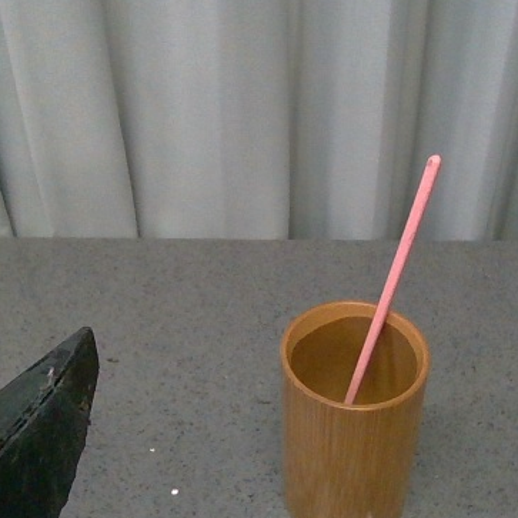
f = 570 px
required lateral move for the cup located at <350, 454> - right
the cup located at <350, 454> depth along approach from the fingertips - 12cm
